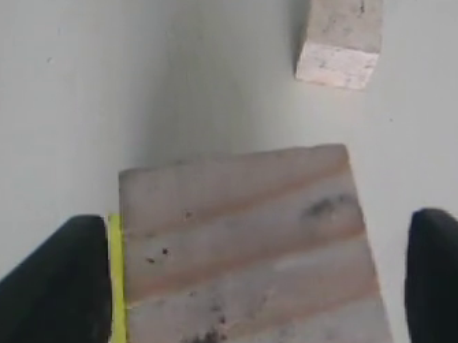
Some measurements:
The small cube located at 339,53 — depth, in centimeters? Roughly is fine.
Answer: About 35 cm
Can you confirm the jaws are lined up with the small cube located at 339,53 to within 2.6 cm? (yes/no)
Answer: No
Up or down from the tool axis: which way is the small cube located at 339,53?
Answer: Down
